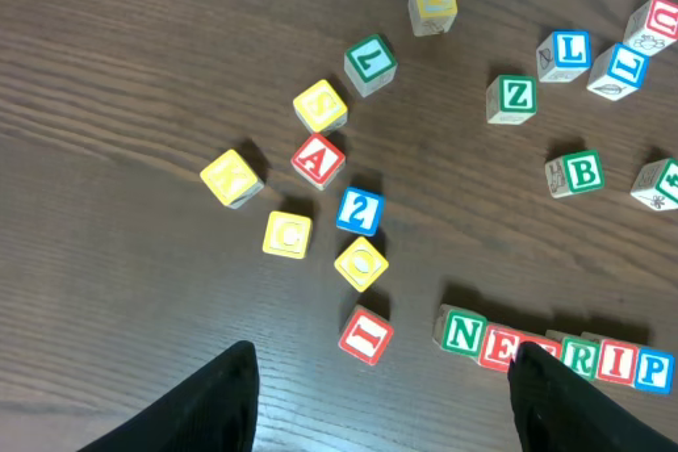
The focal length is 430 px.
jaw tips to the cube located at 665,181 forward along the gripper's pointing direction: 24cm.
the cube located at 665,181 lateral position vs fingertips: 23cm to the right.
finger-to-yellow-faced block located at 361,266 gap: 21cm.
